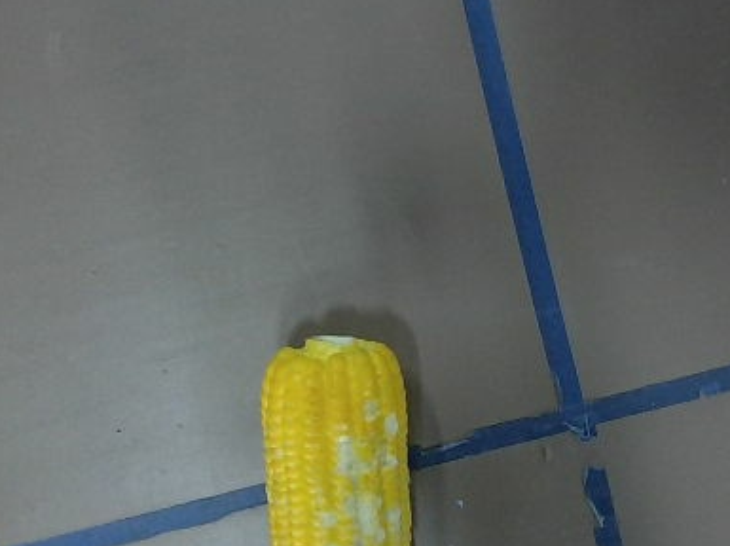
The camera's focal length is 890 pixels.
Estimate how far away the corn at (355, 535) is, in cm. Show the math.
Real span ~ 5.2 cm
Opposite edges: (271, 539), (409, 534)
Span in the image = sqrt((409 - 271)**2 + (539 - 534)**2) = 138 px
Depth = focal length * real span / span in the image = 890 * 5.2 / 138 = 33.5 cm
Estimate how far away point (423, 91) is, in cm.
34.0
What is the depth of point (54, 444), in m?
0.359
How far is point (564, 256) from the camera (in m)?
0.352
